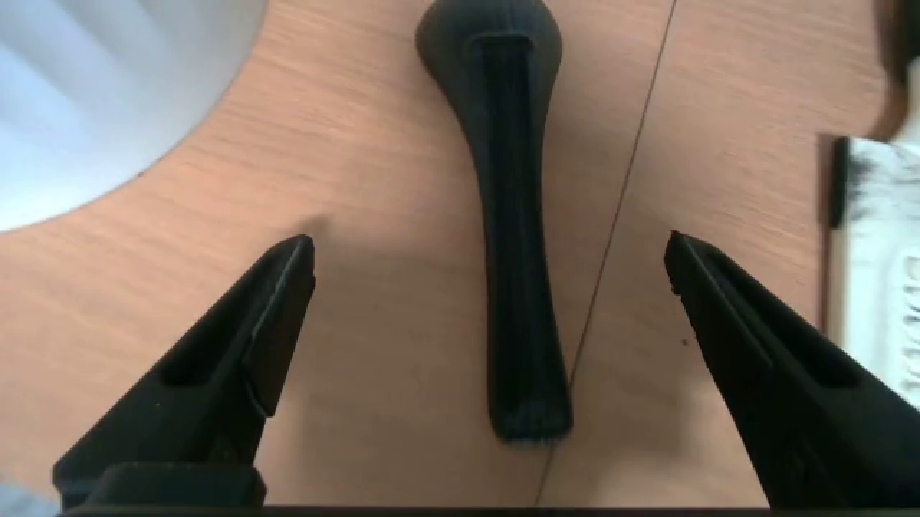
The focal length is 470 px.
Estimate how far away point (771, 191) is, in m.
0.16
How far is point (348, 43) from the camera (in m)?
0.16
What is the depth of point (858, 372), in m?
0.08
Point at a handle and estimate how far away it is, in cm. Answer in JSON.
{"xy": [528, 382], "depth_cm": 13.0}
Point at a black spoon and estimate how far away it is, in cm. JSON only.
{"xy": [486, 40], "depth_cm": 14.9}
